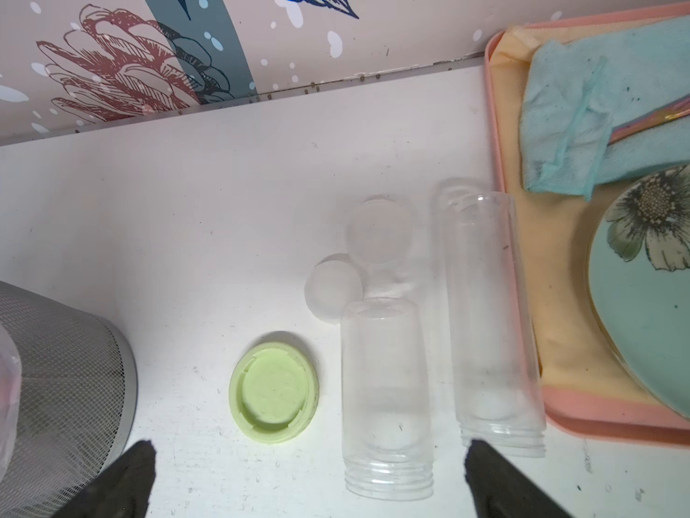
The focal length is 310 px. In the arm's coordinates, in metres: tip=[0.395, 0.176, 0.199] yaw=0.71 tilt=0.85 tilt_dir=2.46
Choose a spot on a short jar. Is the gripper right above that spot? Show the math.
Short jar: pixel (386, 389)
Where the gripper would land: (351, 426)
Offset right in the picture ≈ 0.031 m
Offset up in the picture ≈ 0.029 m
Picture right, in the arm's axes = (cos(yaw), sin(yaw)) = (cos(0.71), sin(0.71)) = (0.758, 0.652)
Picture up, in the arm's axes = (-sin(yaw), cos(yaw)) = (-0.652, 0.758)
Move = offset right * picture right + offset up * picture up = 0.031 * (0.758, 0.652) + 0.029 * (-0.652, 0.758) = (0.005, 0.042) m
New position = tip + move = (0.395, 0.176) + (0.005, 0.042) = (0.400, 0.218) m
Length of the move = sqrt(0.005^2 + 0.042^2) = 0.042 m
Lined up (within 0.02 m)? 0.042 >= 0.02, so no
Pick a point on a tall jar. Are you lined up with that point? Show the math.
Tall jar: pixel (492, 315)
Where the gripper would land: (351, 426)
Offset right in the picture ≈ 0.124 m
Offset up in the picture ≈ 0.085 m
Picture right, in the arm's axes = (cos(yaw), sin(yaw)) = (cos(0.71), sin(0.71)) = (0.758, 0.652)
Picture up, in the arm's axes = (-sin(yaw), cos(yaw)) = (-0.652, 0.758)
Move = offset right * picture right + offset up * picture up = 0.124 * (0.758, 0.652) + 0.085 * (-0.652, 0.758) = (0.039, 0.145) m
New position = tip + move = (0.395, 0.176) + (0.039, 0.145) = (0.434, 0.321) m
Length of the move = sqrt(0.039^2 + 0.145^2) = 0.150 m
Lined up (within 0.02 m)? 0.150 >= 0.02, so no
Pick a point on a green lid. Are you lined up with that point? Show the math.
Green lid: pixel (275, 389)
Where the gripper would land: (351, 426)
Offset right in the picture ≈ -0.067 m
Offset up in the picture ≈ 0.028 m
Picture right, in the arm's axes = (cos(yaw), sin(yaw)) = (cos(0.71), sin(0.71)) = (0.758, 0.652)
Picture up, in the arm's axes = (-sin(yaw), cos(yaw)) = (-0.652, 0.758)
Move = offset right * picture right + offset up * picture up = -0.067 * (0.758, 0.652) + 0.028 * (-0.652, 0.758) = (-0.069, -0.022) m
New position = tip + move = (0.395, 0.176) + (-0.069, -0.022) = (0.326, 0.154) m
Length of the move = sqrt((-0.069)^2 + (-0.022)^2) = 0.072 m
Lined up (within 0.02 m)? 0.072 >= 0.02, so no
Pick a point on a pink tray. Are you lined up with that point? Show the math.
Pink tray: pixel (584, 417)
Where the gripper would land: (351, 426)
Offset right in the picture ≈ 0.173 m
Offset up in the picture ≈ 0.010 m
Picture right, in the arm's axes = (cos(yaw), sin(yaw)) = (cos(0.71), sin(0.71)) = (0.758, 0.652)
Picture up, in the arm's axes = (-sin(yaw), cos(yaw)) = (-0.652, 0.758)
Move = offset right * picture right + offset up * picture up = 0.173 * (0.758, 0.652) + 0.010 * (-0.652, 0.758) = (0.125, 0.120) m
New position = tip + move = (0.395, 0.176) + (0.125, 0.120) = (0.520, 0.296) m
Length of the move = sqrt(0.125^2 + 0.120^2) = 0.173 m
Lined up (within 0.02 m)? 0.173 >= 0.02, so no
